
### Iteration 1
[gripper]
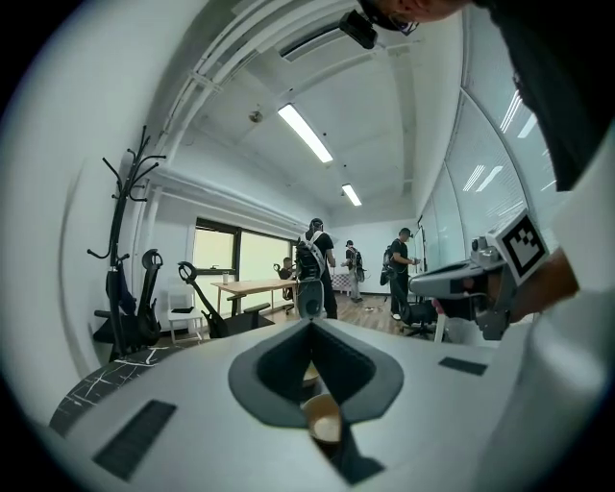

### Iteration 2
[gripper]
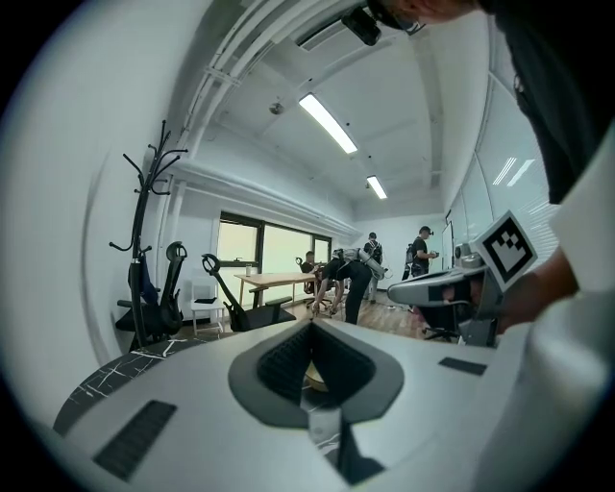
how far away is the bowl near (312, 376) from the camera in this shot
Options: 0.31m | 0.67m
0.31m
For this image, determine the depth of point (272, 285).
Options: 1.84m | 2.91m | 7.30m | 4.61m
1.84m
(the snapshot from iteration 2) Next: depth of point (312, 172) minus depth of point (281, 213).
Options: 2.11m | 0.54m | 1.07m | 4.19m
0.54m
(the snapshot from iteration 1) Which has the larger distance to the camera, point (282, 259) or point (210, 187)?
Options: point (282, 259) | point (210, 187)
point (282, 259)
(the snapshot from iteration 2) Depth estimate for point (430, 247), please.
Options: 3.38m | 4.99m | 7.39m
3.38m
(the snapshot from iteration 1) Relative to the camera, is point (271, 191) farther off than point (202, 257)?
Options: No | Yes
Yes
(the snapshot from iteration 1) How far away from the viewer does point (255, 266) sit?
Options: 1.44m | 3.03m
3.03m
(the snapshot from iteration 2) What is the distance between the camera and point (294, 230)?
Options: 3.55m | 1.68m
3.55m
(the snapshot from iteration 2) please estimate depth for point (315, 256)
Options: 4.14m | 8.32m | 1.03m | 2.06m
4.14m
